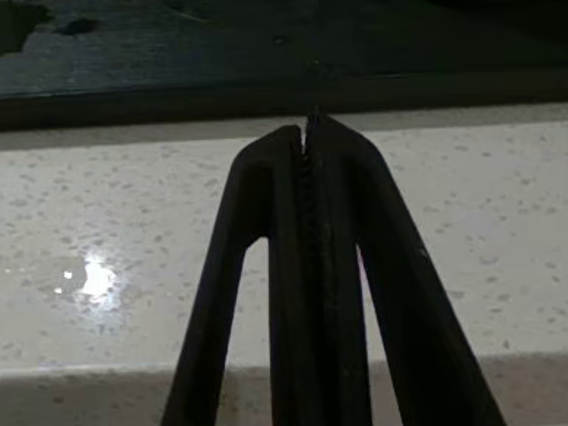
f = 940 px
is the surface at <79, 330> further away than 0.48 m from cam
no
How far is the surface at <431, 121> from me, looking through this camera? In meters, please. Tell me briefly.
Looks like 0.363 m.
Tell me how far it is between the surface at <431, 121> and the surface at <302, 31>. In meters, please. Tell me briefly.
It's about 0.078 m.
